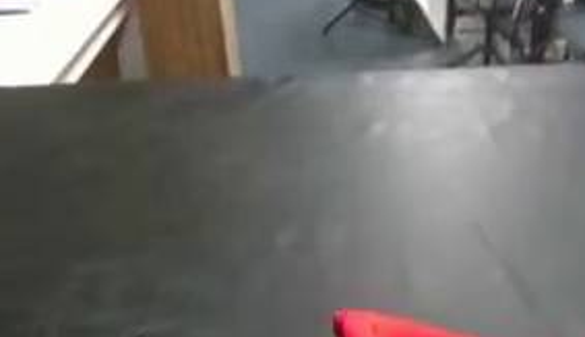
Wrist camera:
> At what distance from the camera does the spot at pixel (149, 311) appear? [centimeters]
Its depth is about 29.1 cm.
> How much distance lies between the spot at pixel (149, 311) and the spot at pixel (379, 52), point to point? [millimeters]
2836 mm
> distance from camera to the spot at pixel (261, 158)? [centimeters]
The depth is 41.3 cm.
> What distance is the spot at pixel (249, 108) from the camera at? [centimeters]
I'd say 47.7 cm.
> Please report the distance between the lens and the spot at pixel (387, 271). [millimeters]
Roughly 305 mm.
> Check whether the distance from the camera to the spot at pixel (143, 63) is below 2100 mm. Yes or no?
yes
